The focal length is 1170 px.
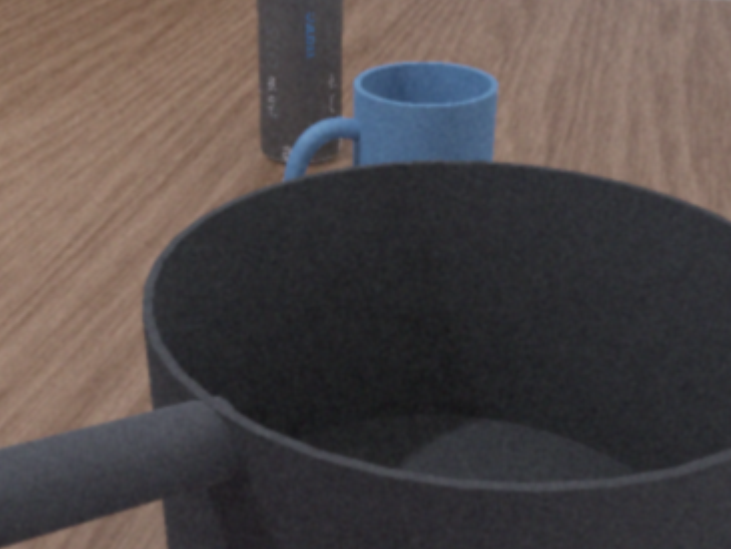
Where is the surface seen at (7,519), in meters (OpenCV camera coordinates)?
(-0.078, 0.054, 0.250)

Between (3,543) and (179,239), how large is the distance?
14.8 centimetres

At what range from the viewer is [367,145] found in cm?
55.5

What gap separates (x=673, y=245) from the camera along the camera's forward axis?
42.0cm

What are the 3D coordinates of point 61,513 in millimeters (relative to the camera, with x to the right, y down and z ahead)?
(-69, 54, 260)

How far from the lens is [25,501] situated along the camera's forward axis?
0.252m

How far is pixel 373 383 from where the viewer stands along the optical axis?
18.91 inches

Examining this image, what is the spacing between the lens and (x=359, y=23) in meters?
1.043

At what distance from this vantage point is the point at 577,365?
1.523 feet

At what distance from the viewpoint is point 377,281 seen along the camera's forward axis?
18.12 inches

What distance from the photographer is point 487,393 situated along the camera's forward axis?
0.485 m

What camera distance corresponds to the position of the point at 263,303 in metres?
0.435

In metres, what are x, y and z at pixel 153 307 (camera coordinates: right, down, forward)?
(-0.063, 0.010, 0.344)
